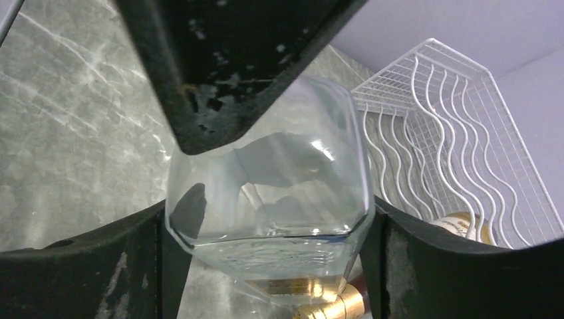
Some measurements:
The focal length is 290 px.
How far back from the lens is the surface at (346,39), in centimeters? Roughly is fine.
Roughly 49 centimeters from the viewpoint.
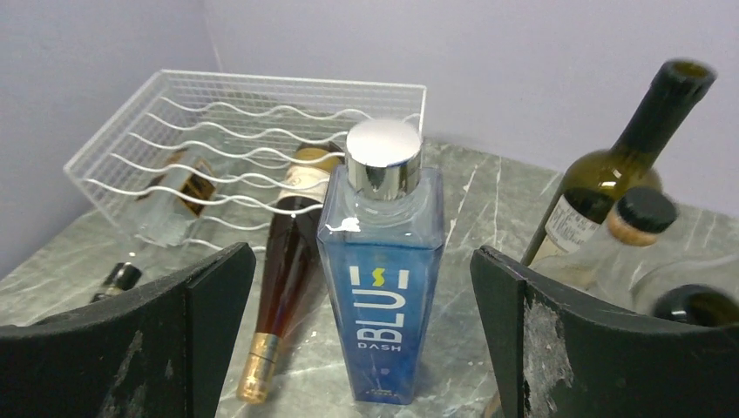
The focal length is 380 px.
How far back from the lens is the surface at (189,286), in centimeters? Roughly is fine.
Roughly 10 centimeters from the viewpoint.
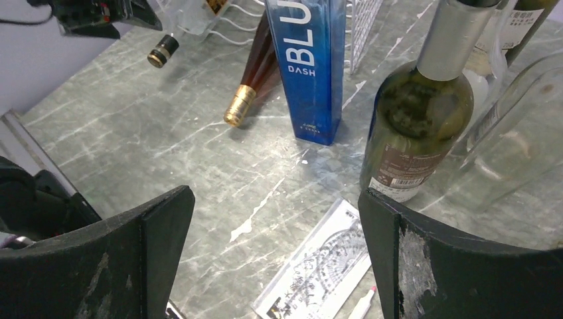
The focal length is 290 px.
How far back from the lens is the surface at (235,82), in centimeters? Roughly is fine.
Roughly 51 centimeters from the viewpoint.
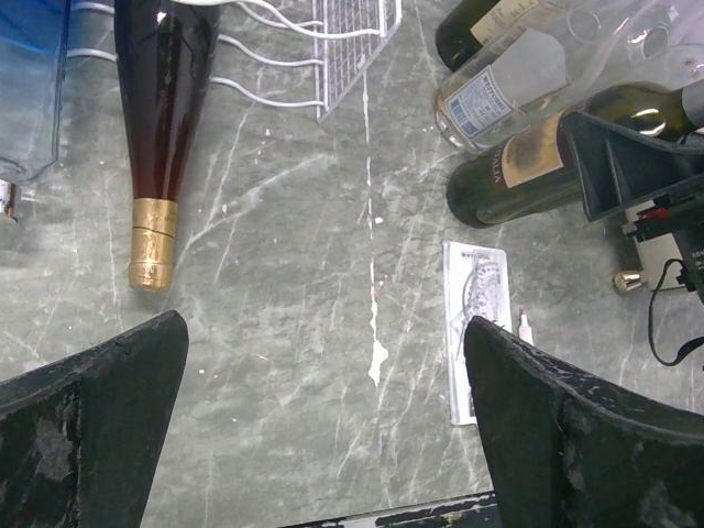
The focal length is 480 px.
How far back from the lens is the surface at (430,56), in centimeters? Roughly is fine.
Roughly 53 centimeters from the viewpoint.
